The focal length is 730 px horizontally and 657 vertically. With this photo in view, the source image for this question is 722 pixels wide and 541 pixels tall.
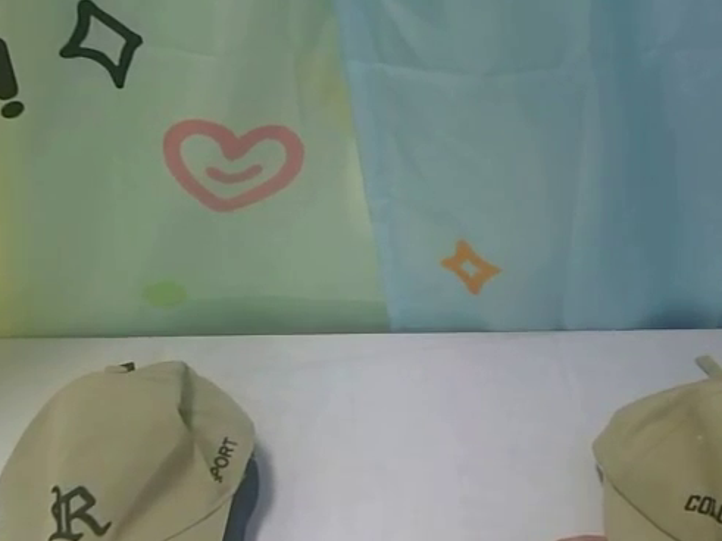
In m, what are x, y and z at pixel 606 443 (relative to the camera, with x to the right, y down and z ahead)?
(0.205, 0.161, 0.584)

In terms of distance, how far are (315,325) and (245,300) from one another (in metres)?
0.080

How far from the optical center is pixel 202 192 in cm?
70.9

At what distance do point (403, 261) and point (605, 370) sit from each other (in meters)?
0.240

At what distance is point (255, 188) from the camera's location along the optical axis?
70.9 centimetres

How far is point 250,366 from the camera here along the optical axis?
77.0 centimetres

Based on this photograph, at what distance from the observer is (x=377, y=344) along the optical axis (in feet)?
2.561

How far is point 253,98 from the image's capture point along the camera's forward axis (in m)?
0.651

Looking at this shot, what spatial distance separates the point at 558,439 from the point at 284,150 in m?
0.388

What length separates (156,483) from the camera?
0.538m

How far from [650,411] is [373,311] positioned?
12.60 inches

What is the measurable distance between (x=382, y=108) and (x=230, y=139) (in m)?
0.140

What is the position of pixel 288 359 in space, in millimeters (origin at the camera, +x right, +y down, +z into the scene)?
(-74, 104, 775)

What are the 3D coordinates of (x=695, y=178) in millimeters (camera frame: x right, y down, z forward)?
(308, -95, 639)

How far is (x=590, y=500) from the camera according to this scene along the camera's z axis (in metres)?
0.590

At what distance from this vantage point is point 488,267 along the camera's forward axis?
28.13 inches

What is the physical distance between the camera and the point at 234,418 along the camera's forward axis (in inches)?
24.19
